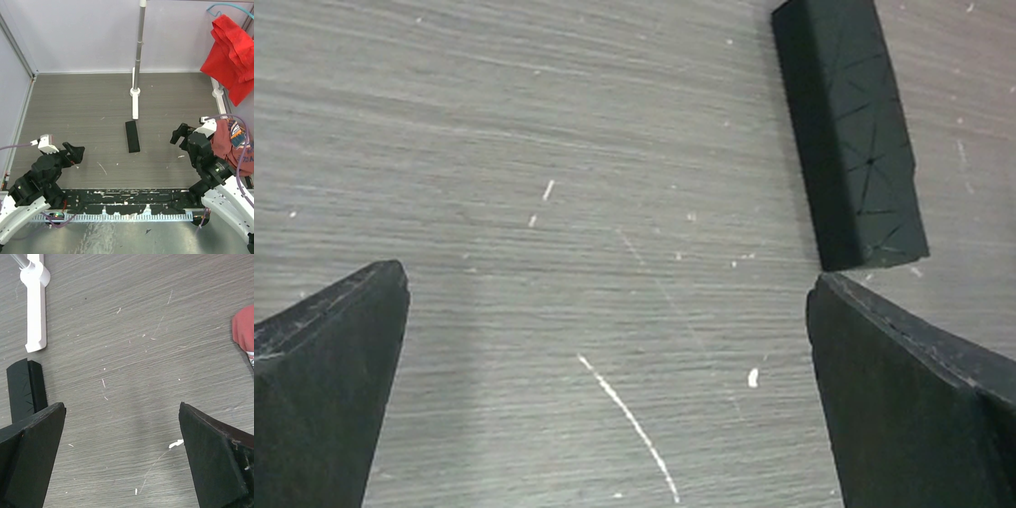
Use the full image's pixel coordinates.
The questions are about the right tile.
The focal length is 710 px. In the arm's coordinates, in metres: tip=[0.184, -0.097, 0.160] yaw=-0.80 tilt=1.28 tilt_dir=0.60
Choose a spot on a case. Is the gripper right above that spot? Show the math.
Case: pixel (856, 137)
Spot straight below the gripper: (414, 365)
Error right in the picture ≈ 0.215 m
Error up in the picture ≈ 0.133 m
Picture right, in the arm's axes = (cos(yaw), sin(yaw)) = (cos(-0.80), sin(-0.80)) = (0.697, -0.717)
Picture up, in the arm's axes = (-sin(yaw), cos(yaw)) = (0.717, 0.697)
Move = error right * picture right + error up * picture up = 0.215 * (0.697, -0.717) + 0.133 * (0.717, 0.697) = (0.245, -0.061) m
Target = tip + move = (0.184, -0.097) + (0.245, -0.061) = (0.429, -0.158) m
Length of the move = sqrt(0.245^2 + (-0.061)^2) = 0.252 m
Lined up (within 0.02 m)? 0.252 >= 0.02, so no
